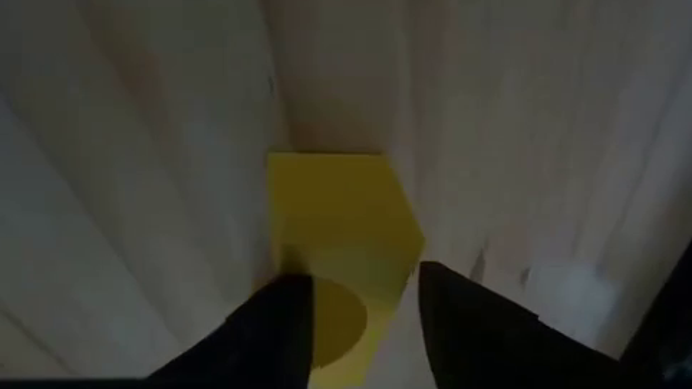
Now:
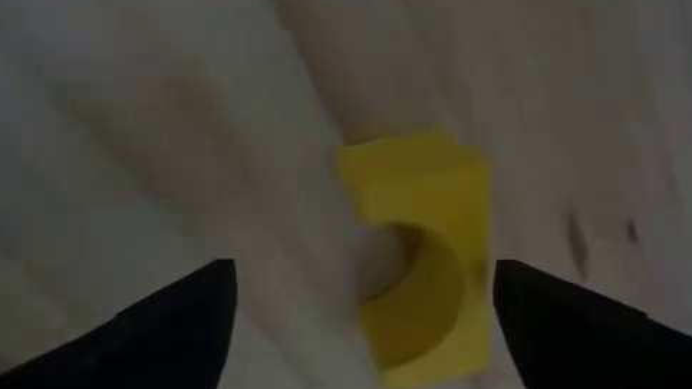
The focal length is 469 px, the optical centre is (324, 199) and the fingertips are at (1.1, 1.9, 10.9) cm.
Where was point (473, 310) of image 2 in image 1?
[375, 328]
